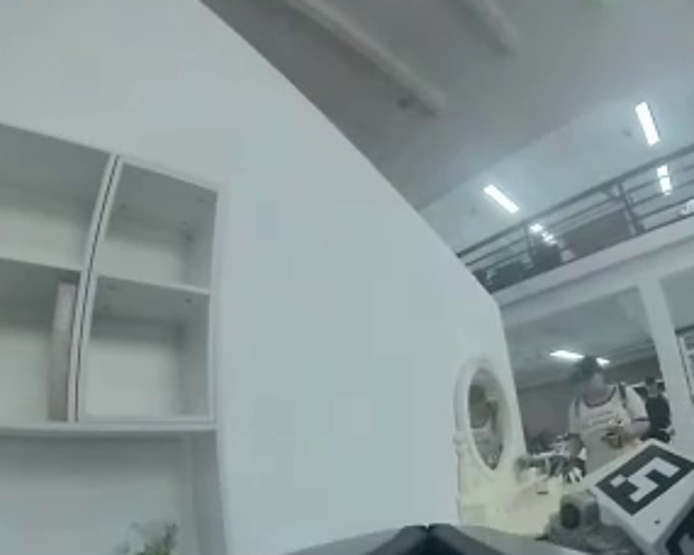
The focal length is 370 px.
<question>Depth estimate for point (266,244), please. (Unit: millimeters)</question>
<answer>Maybe 1500 millimeters.</answer>
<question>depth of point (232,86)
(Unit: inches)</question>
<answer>The camera is 69.3 inches from point (232,86).</answer>
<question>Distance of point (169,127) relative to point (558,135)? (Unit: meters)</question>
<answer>About 4.153 meters.</answer>
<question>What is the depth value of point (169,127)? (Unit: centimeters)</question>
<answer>Depth: 138.3 centimeters.</answer>
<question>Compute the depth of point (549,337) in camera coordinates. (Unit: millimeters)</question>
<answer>Roughly 3974 millimeters from the viewpoint.</answer>
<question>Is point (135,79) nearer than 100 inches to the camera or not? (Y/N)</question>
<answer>Y.</answer>
